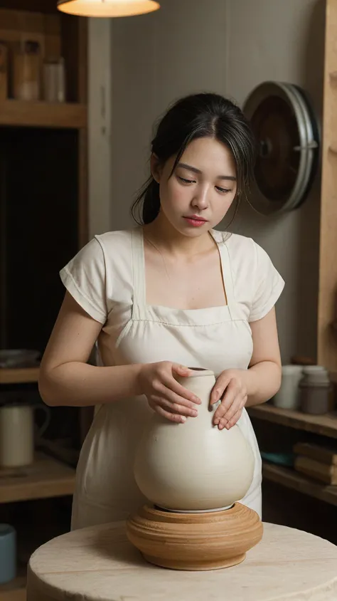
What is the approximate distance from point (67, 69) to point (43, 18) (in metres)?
0.23

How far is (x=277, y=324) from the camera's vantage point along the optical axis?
2.74m

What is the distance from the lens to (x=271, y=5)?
268 centimetres

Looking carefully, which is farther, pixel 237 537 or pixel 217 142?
pixel 217 142

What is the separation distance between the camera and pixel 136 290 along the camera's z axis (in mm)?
1518

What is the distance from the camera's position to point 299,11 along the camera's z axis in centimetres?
255

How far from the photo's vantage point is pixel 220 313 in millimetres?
1550

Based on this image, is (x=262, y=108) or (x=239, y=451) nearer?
(x=239, y=451)

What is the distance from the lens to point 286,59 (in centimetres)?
263

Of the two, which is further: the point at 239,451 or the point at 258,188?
the point at 258,188

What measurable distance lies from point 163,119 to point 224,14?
1596 millimetres

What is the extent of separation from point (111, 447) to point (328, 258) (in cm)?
110

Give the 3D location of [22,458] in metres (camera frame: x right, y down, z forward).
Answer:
(-0.59, 0.64, 3.29)

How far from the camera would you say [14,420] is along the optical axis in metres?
3.25

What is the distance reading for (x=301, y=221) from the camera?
8.52ft

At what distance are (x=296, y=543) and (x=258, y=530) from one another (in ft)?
0.41

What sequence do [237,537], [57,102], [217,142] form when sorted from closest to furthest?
[237,537]
[217,142]
[57,102]

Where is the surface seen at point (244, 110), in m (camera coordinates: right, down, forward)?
(0.25, -0.64, 2.75)

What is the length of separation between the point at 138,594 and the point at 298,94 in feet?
5.74

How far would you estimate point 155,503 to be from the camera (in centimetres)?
130

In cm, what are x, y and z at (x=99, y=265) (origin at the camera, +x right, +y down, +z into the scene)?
(-13, -6, 151)

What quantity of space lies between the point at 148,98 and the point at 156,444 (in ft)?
8.08

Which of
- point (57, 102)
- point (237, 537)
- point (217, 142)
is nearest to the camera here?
point (237, 537)
